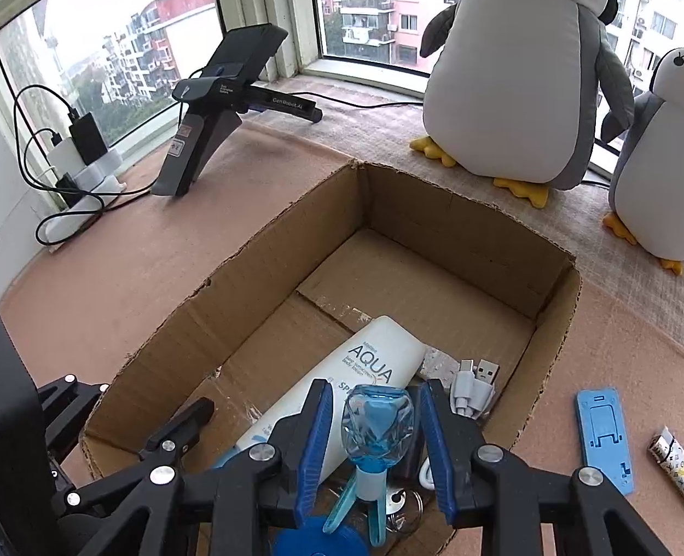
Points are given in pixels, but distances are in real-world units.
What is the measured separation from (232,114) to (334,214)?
224 millimetres

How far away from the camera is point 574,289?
0.15 meters

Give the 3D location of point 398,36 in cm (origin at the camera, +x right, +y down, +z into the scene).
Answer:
(7.2, -35.7, 39.9)

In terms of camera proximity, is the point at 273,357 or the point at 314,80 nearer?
the point at 273,357

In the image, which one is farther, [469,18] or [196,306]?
[469,18]

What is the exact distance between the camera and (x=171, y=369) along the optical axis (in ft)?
0.58

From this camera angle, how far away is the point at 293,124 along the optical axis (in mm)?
404

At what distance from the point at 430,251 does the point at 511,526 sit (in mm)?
203

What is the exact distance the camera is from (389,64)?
442 millimetres

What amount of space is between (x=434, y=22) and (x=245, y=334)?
340 millimetres

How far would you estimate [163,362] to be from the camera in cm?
17.1

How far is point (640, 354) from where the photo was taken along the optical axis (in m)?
0.17

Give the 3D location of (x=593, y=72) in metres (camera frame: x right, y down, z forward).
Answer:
(0.201, -0.179, 0.183)

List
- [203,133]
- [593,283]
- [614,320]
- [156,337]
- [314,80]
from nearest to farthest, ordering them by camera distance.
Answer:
[156,337]
[614,320]
[593,283]
[203,133]
[314,80]

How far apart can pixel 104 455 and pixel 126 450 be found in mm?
26

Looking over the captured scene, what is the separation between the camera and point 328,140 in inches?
14.46

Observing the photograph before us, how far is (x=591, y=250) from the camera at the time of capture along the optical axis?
23.7 cm
